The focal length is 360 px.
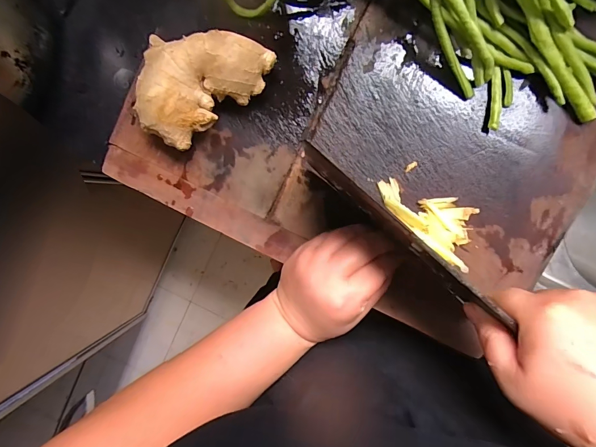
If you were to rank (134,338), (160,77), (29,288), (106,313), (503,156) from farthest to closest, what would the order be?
(134,338)
(106,313)
(29,288)
(503,156)
(160,77)

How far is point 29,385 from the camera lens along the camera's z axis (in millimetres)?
664

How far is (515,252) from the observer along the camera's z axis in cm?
30.3

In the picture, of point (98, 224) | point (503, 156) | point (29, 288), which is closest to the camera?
point (503, 156)

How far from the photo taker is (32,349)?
627 mm

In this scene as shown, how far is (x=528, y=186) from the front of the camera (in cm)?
29.8

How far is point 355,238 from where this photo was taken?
26.8cm

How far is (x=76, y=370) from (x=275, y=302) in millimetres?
765

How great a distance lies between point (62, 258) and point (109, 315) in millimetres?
319

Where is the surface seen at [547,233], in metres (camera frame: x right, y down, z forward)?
(0.208, 0.009, 0.299)

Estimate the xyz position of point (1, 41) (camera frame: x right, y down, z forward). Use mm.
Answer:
(-225, -138, 272)

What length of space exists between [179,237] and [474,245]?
1019 millimetres

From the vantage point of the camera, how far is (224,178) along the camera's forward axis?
318 mm

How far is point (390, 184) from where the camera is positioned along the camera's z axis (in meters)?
0.306

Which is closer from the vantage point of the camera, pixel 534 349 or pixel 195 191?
pixel 534 349

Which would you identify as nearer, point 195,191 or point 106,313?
point 195,191

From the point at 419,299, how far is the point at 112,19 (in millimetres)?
397

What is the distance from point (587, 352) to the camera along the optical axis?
0.568 feet

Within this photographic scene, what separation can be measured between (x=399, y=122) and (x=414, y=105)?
0.061 feet

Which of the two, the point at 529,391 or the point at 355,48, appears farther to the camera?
the point at 355,48

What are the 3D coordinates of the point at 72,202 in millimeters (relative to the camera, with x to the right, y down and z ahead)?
(-376, -35, 598)

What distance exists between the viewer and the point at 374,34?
301 millimetres

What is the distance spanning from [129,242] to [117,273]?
0.079 meters
